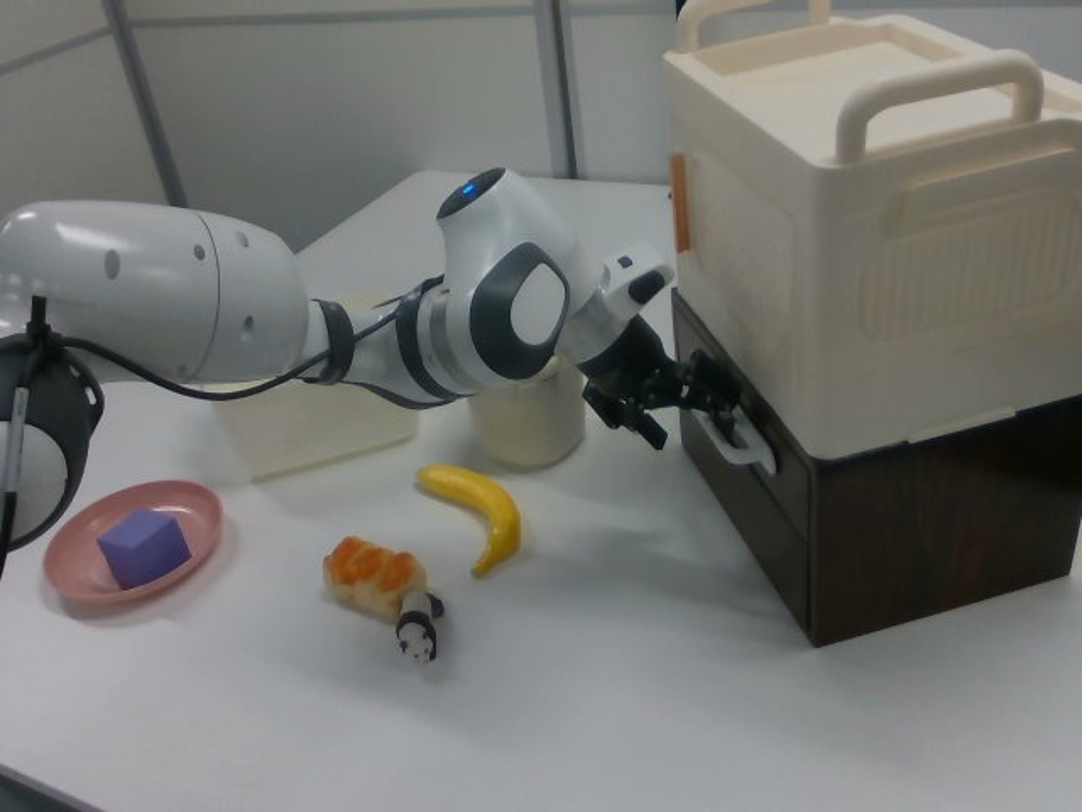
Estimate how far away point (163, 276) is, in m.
0.588
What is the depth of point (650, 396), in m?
0.945
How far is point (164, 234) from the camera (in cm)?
59.8
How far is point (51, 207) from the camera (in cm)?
57.6
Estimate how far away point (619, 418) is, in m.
1.023
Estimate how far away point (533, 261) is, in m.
0.802
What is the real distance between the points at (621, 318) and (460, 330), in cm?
16.5
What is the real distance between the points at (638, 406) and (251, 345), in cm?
44.5
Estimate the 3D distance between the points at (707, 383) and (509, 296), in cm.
22.8
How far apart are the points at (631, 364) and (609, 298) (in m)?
0.069
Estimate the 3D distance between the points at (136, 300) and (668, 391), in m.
0.504
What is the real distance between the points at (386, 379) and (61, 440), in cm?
34.4
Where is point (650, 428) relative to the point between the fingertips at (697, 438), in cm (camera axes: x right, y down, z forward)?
-4.5, -1.0, 1.9
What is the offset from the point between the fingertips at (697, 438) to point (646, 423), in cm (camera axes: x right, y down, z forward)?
-4.8, -1.5, 1.6
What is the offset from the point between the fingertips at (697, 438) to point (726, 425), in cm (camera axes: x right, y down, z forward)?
1.9, -1.4, -5.0
